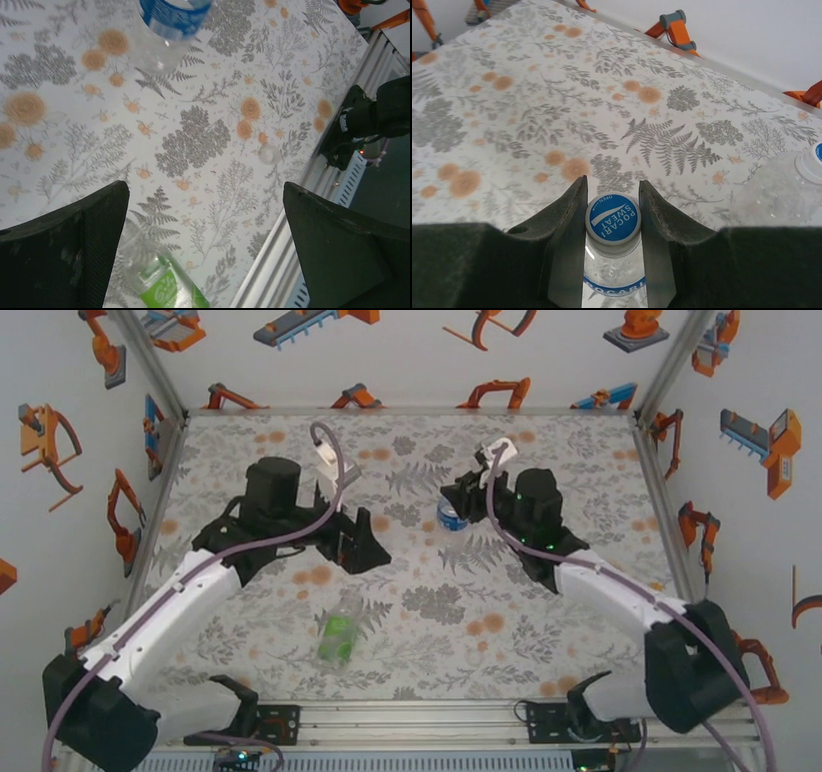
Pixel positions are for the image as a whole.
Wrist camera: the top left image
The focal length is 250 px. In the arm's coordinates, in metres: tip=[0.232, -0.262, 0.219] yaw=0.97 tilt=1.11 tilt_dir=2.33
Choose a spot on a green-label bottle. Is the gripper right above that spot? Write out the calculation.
Green-label bottle: at (167, 285)
Spot straight below the gripper: (146, 197)
Error right in the picture ≈ 0.018 m
Error up in the picture ≈ -0.099 m
Picture right, in the arm's axes = (cos(yaw), sin(yaw)) = (cos(0.97), sin(0.97)) = (0.565, 0.825)
Picture up, in the arm's axes = (-sin(yaw), cos(yaw)) = (-0.825, 0.565)
Move = error right × picture right + error up × picture up = 0.018 × (0.565, 0.825) + (-0.099) × (-0.825, 0.565) = (0.092, -0.041) m
Target = tip + move = (0.232, -0.262) + (0.092, -0.041) = (0.324, -0.303) m
Length of the move = √(0.092² + (-0.041)²) = 0.101 m
Lined up (within 0.02 m)? 0.101 ≥ 0.02, so no
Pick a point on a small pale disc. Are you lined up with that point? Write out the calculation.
Small pale disc: at (268, 153)
Spot straight below the gripper: (146, 197)
Error right in the picture ≈ 0.205 m
Error up in the picture ≈ 0.078 m
Picture right, in the arm's axes = (cos(yaw), sin(yaw)) = (cos(0.97), sin(0.97)) = (0.565, 0.825)
Picture up, in the arm's axes = (-sin(yaw), cos(yaw)) = (-0.825, 0.565)
Move = error right × picture right + error up × picture up = 0.205 × (0.565, 0.825) + 0.078 × (-0.825, 0.565) = (0.051, 0.213) m
Target = tip + move = (0.232, -0.262) + (0.051, 0.213) = (0.283, -0.049) m
Length of the move = √(0.051² + 0.213²) = 0.219 m
Lined up (within 0.02 m)? 0.219 ≥ 0.02, so no
